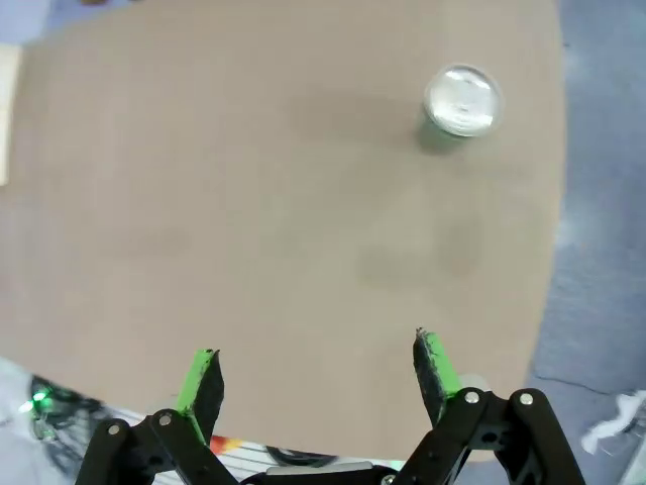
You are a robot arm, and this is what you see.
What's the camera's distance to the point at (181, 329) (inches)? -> 16.9 inches
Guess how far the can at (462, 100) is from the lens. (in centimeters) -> 21.8 centimeters
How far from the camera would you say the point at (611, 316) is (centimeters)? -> 114.0 centimeters
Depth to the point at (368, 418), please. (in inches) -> 16.2 inches
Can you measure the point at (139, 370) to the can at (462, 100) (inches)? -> 19.6 inches
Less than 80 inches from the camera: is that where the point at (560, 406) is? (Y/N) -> Y
